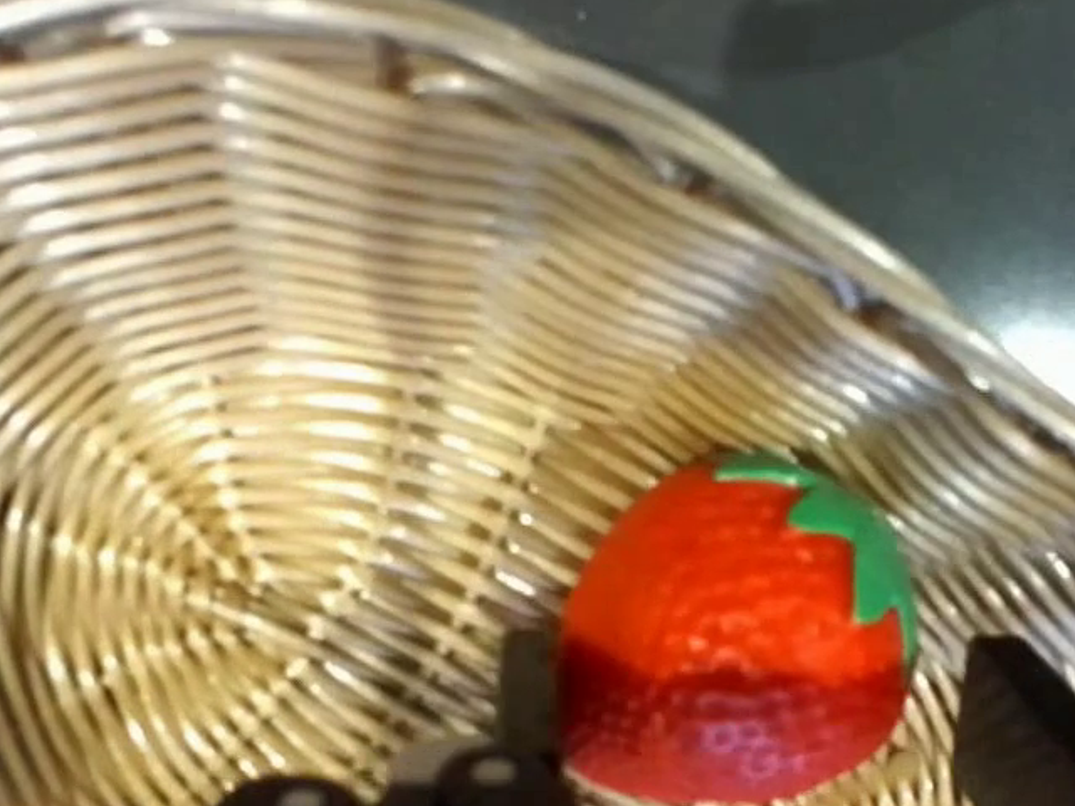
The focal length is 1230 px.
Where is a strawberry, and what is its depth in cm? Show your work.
Pixel: (736, 630)
Edges: (558, 628), (912, 628)
Apparent size = 912 - 558 = 354 px
Actual size ≈ 4.6 cm
Distance = focal length · actual size / apparent size = 1230 · 4.6 / 354 = 16.0 cm
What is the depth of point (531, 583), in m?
0.185
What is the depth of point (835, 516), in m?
0.156
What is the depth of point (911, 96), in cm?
18.2
